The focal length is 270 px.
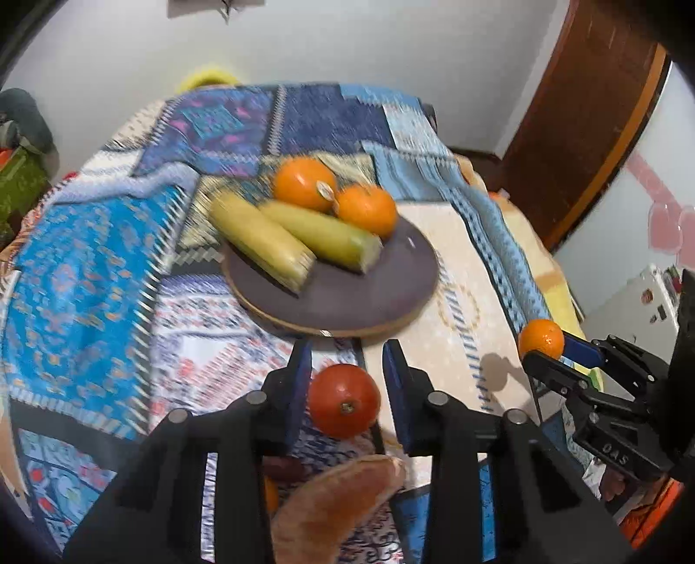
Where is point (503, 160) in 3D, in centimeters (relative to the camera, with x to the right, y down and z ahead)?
(127.8, -97.9, 176.9)

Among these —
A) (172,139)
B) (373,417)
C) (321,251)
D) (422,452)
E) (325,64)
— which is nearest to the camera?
(422,452)

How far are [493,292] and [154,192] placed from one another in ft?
1.319

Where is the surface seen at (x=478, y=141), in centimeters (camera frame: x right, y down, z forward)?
(100.8, -107.4, 169.8)

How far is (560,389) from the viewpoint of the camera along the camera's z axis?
4.61 inches

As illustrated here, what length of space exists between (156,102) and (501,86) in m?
1.987

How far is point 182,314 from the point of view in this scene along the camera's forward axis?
0.595 ft

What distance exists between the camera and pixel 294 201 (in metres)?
0.240

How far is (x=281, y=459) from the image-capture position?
0.135 m

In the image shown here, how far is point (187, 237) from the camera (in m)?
0.230

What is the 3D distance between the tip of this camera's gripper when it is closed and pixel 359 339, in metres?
0.076

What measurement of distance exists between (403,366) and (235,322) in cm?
14.5

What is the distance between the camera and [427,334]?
0.721ft

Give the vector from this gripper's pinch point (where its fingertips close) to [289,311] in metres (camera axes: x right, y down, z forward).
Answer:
(-0.042, -0.012, 0.057)

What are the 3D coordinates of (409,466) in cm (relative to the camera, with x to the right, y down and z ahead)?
(4.3, 13.2, 15.1)

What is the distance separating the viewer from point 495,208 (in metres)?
0.343

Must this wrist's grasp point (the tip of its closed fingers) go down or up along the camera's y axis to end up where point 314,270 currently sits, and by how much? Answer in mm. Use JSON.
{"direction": "up", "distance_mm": 43}

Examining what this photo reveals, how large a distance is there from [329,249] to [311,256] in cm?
2.6

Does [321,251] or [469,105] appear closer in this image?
[321,251]

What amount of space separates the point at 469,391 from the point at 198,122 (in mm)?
491

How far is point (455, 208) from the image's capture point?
331 mm

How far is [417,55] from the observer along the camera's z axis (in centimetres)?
100.1

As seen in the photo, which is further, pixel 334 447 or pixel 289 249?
pixel 289 249

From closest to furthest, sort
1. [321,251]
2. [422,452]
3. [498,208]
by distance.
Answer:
[422,452], [321,251], [498,208]

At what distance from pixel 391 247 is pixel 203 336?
0.629ft

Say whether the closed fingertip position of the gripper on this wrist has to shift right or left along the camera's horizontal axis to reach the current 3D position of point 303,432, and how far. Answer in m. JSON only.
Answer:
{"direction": "left", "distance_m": 0.030}

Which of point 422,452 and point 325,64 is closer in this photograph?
point 422,452
